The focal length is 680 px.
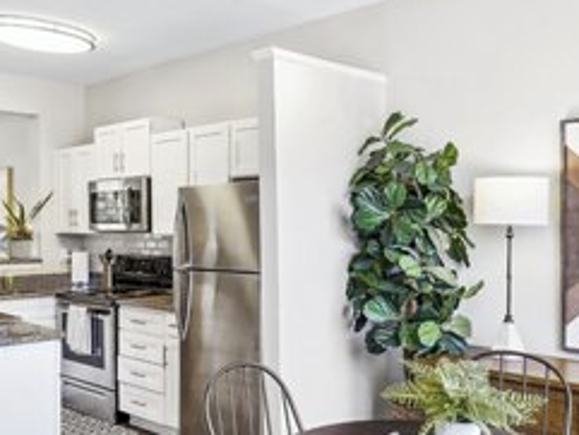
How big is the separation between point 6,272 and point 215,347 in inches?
99.4

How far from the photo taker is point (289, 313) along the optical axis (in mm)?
3375

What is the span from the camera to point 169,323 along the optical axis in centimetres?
437

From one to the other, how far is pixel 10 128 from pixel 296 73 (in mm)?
4670

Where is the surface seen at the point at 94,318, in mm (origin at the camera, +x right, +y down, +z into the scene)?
(-1446, 744, 4860)

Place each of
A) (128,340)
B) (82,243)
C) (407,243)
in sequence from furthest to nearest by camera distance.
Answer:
(82,243), (128,340), (407,243)

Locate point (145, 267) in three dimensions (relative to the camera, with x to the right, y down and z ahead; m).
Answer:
(-1.17, 0.41, 5.34)

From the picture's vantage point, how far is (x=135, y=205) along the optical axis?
16.7ft

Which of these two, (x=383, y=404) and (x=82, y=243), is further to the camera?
(x=82, y=243)

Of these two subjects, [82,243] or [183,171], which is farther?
[82,243]

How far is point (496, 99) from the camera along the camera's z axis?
3.64 metres

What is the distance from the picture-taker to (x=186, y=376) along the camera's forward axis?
4040mm

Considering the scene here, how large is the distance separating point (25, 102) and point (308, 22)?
269 cm

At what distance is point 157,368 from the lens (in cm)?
442

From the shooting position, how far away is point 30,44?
4.18 m

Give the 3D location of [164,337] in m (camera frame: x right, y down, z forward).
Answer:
(-0.84, 0.79, 4.39)

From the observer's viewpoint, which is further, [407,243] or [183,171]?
[183,171]

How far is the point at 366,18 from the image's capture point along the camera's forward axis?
417cm

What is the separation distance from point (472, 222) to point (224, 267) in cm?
134

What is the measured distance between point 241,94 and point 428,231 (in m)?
1.96

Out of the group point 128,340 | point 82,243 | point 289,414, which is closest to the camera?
point 289,414

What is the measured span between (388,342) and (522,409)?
1.65 m

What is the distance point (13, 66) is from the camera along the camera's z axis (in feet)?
17.5
